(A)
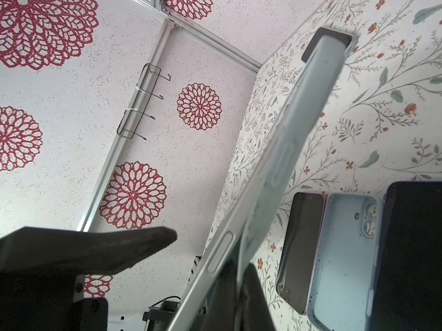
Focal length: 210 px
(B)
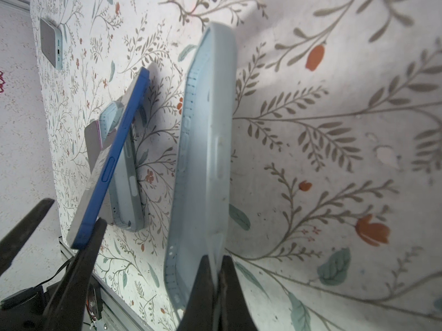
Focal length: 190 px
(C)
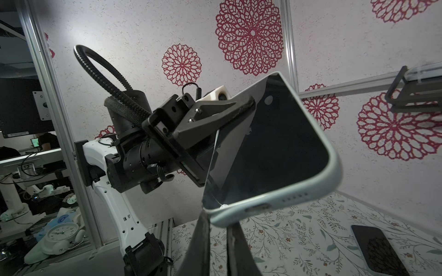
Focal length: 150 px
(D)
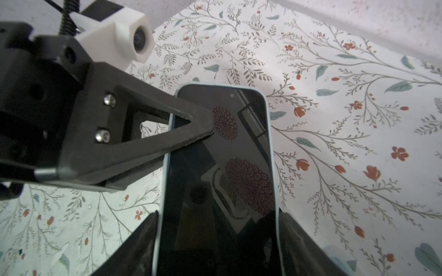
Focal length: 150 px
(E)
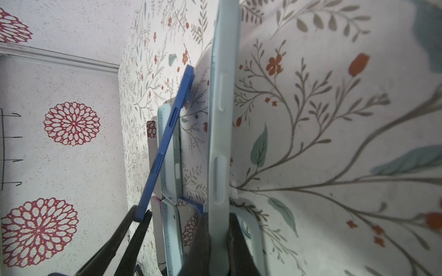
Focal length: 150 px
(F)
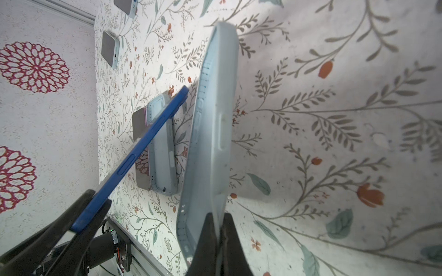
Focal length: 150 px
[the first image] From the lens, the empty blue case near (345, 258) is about 0.23 meters away.
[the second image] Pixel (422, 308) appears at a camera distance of 0.08 meters.
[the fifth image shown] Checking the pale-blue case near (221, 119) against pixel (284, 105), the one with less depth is the pale-blue case near (221, 119).
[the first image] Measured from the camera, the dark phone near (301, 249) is 0.29 meters away.
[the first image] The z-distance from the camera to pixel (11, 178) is 0.64 meters.
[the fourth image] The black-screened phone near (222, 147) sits 0.10 meters from the camera.
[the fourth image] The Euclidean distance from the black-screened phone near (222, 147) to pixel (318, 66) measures 0.25 meters.
